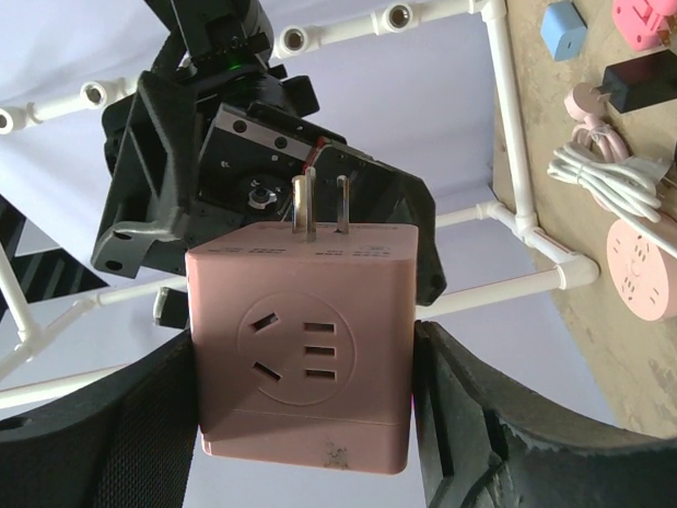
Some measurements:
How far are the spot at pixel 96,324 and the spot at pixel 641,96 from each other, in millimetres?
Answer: From the spot at pixel 96,324 to the spot at pixel 641,96 it is 1044 millimeters.
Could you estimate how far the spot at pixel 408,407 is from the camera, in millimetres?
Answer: Measured from the camera, the spot at pixel 408,407 is 118 millimeters away.
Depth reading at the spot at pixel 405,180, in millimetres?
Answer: Along the camera's viewing axis, the spot at pixel 405,180 is 218 millimeters out.
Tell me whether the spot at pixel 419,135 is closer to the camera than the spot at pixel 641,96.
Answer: No.
